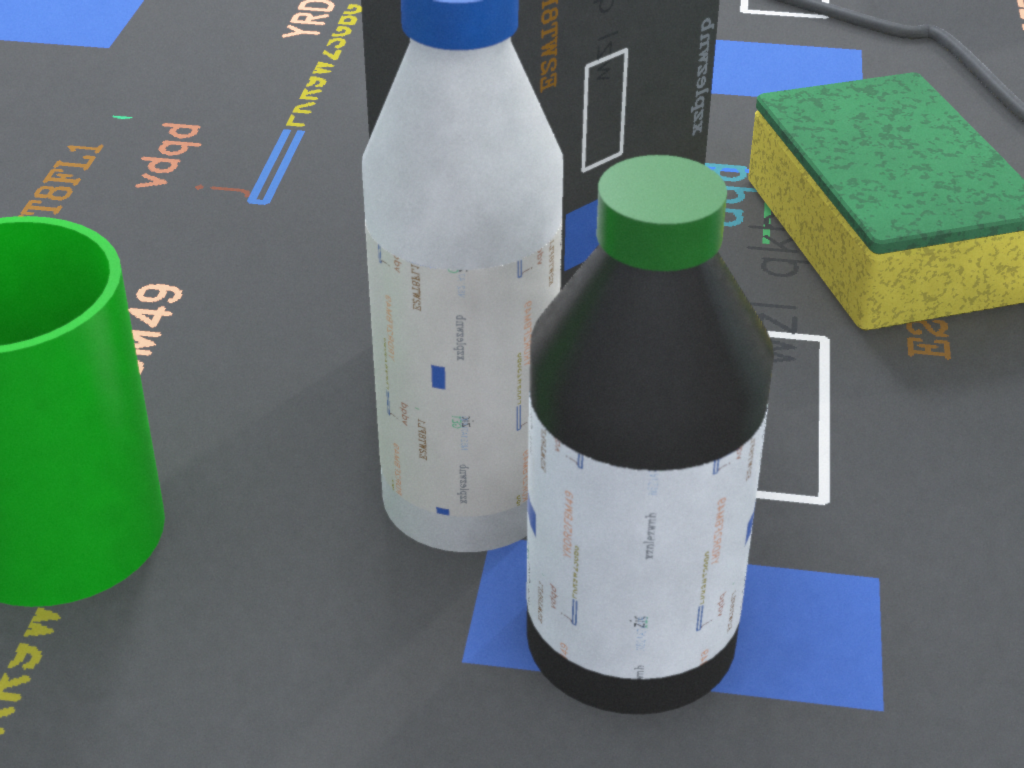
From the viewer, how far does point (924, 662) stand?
46.9 cm

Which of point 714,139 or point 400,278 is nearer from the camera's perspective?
point 400,278

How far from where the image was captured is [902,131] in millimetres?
625

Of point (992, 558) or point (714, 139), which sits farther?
point (714, 139)

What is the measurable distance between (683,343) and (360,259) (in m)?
0.263

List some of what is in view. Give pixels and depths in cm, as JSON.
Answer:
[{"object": "bottle", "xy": [644, 449], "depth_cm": 39.4}]

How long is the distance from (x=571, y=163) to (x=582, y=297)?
0.436 feet

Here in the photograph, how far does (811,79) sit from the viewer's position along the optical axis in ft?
2.427

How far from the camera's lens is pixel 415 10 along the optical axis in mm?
409

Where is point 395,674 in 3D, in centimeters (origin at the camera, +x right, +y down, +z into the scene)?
(-3.3, 8.2, 46.5)

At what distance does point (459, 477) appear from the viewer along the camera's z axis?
0.484m

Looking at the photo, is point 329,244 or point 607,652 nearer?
point 607,652

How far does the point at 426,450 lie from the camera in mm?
481

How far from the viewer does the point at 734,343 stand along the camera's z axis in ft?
1.289

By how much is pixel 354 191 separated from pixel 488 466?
21.7 cm

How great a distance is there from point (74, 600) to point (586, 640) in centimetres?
15.7

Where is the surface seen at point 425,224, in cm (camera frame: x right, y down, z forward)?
(-2.3, -4.2, 43.1)

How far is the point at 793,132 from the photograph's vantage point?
2.047ft
